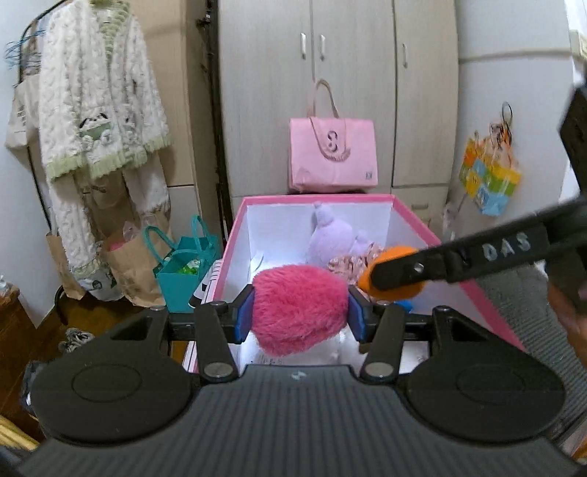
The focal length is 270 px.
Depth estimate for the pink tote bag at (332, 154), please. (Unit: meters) I'd say 0.944 m.
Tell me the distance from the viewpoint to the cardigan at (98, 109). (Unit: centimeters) I'd say 60.7 cm.
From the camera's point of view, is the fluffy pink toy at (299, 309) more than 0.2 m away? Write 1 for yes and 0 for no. 0
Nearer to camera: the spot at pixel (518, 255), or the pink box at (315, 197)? The spot at pixel (518, 255), it seems.
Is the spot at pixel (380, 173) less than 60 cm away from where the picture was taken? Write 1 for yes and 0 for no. 0
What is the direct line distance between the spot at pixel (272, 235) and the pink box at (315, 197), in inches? roughly 3.0 in
